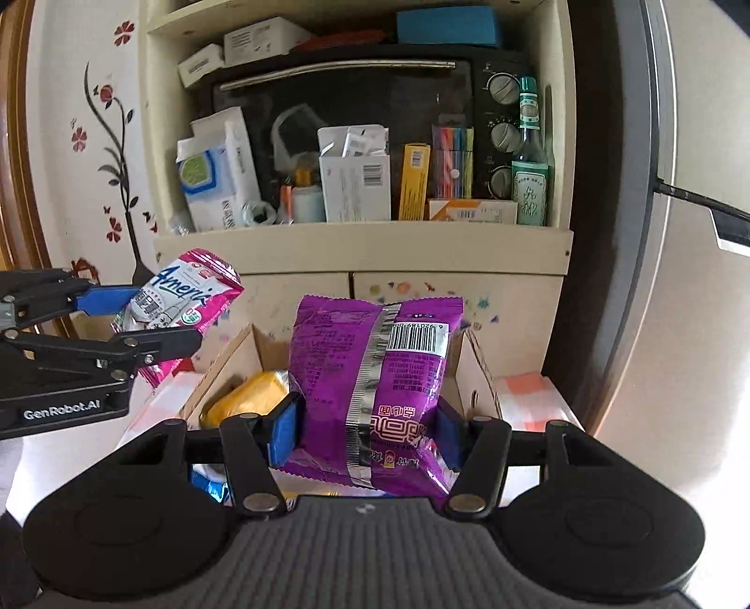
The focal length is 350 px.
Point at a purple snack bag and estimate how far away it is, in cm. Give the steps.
Location: (365, 364)
Edge pixels: (298, 386), (437, 397)
Size in pixels = sqrt((437 - 298)^2 + (397 - 386)^2) = 139 px
Actual size ≈ 5.3 cm
Depth = focal length * actual size / size in pixels = 350 * 5.3 / 139 = 13.3 cm
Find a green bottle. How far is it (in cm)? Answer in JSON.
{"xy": [529, 163], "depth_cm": 36.1}
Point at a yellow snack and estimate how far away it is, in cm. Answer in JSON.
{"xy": [264, 389], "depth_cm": 33.6}
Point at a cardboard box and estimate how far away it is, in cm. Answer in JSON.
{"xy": [272, 36], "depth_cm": 34.2}
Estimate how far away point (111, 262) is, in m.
0.972
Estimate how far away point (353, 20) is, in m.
0.375
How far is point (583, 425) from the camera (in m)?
0.433
